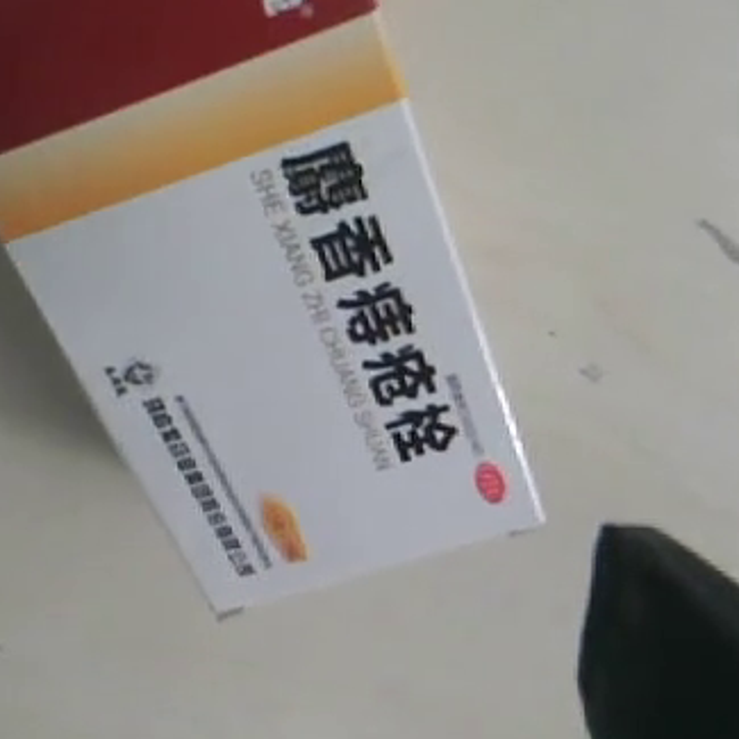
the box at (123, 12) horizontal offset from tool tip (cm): 1.3 left
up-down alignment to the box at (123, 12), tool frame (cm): 5.7 up
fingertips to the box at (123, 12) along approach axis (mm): 36
